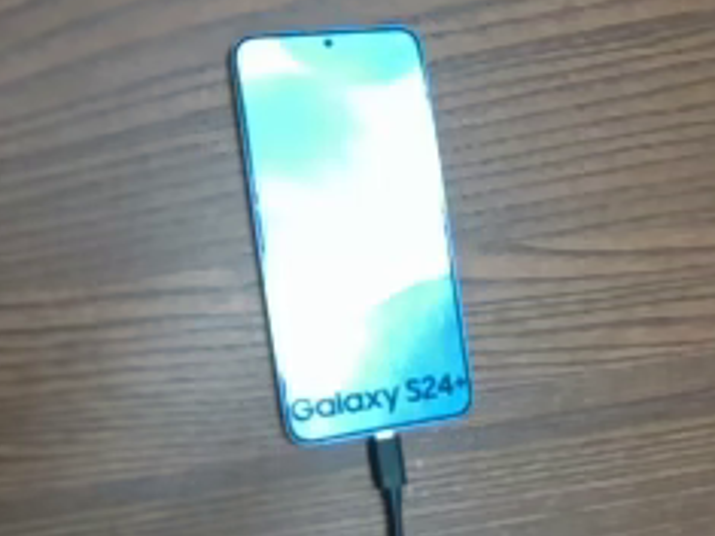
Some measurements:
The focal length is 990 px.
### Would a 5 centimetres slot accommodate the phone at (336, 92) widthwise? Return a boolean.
false

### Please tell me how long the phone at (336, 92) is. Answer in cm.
I'd guess 16 centimetres.

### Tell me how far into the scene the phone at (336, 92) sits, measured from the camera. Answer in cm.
Close to 38 centimetres.

